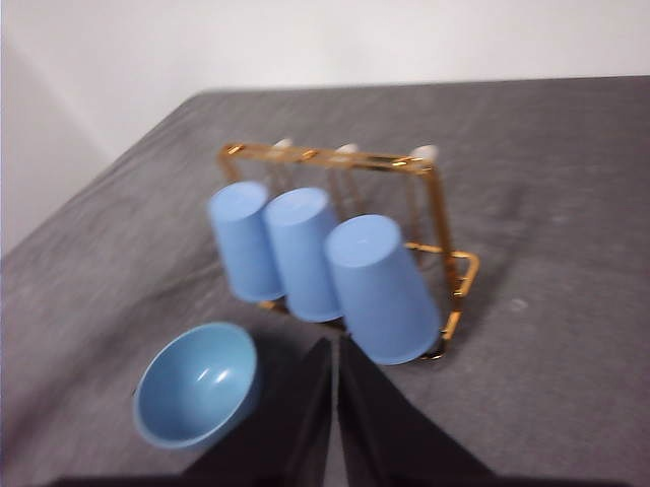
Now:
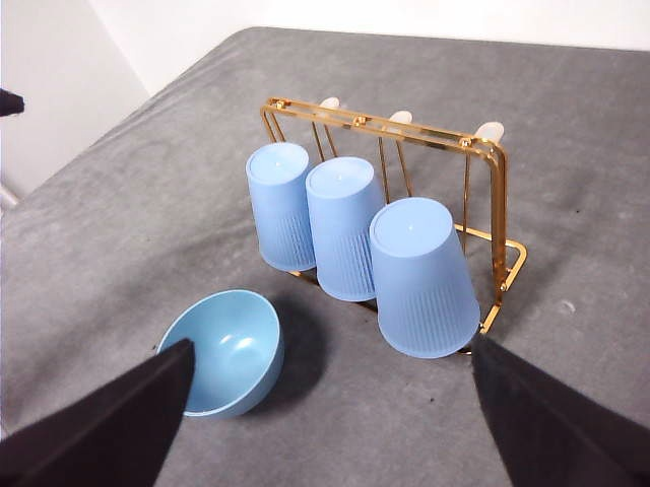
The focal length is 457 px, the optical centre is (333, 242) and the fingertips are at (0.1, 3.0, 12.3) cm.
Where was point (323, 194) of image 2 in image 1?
[282, 222]
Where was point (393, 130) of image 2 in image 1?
[341, 159]
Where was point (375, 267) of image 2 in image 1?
[337, 284]
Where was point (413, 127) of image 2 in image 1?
[359, 155]
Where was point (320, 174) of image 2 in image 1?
[278, 205]
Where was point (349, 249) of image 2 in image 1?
[313, 271]
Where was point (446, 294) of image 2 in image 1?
[402, 298]
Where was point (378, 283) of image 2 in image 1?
[342, 298]
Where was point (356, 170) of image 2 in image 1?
[312, 198]
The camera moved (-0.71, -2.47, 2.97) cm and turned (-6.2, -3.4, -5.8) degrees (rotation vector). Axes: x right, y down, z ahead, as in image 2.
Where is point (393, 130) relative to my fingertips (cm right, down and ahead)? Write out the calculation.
Match in image 1: (341, 159)
Lens distortion: small
With the camera's turn undone = (341, 159) rotated by (6.2, 3.4, 5.8) degrees = (380, 109)
Disparity in y = 109 - 130 = -21 px
Pixels from centre = 109 - 242 = -133 px
Depth = (focal length · move down - pixels from centre · move ahead) / disparity = (457 · (-2.47) - (-133) · 2.97) / (-21) = (-1128.79 - (-395.01)) / (-21) = -733.78 / (-21) = 34.9 cm
Right of the camera = (x - centre x) · depth / focal length = (393 - 333) · 34.9 / 457 = 4.6 cm
Down from the camera = (y - centre y) · depth / focal length = (130 - 242) · 34.9 / 457 = -8.6 cm
From the fingertips = (right, down, depth) - fingertips = (4.6, -8.6, 34.9) - (0.1, 3.0, 12.3) = (4.5, -11.6, 22.6) cm
Would closing now pinch that exact spot? no
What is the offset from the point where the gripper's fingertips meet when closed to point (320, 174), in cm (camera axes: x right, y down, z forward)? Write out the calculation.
Match in image 1: (278, 205)
Lens distortion: small
With the camera's turn undone = (278, 205) rotated by (6.2, 3.4, 5.8) degrees = (311, 151)
Disparity in y = 151 - 174 = -23 px
Pixels from centre = 151 - 242 = -91 px
Depth = (focal length · move down - pixels from centre · move ahead) / disparity = (457 · (-2.47) - (-91) · 2.97) / (-23) = (-1128.79 - (-270.27)) / (-23) = -858.52 / (-23) = 37.3 cm
Right of the camera = (x - centre x) · depth / focal length = (320 - 333) · 37.3 / 457 = -1.1 cm
Down from the camera = (y - centre y) · depth / focal length = (174 - 242) · 37.3 / 457 = -5.6 cm
From the fingertips = (right, down, depth) - fingertips = (-1.1, -5.6, 37.3) - (0.1, 3.0, 12.3) = (-1.2, -8.6, 25.0) cm
Would closing now pinch that exact spot? no
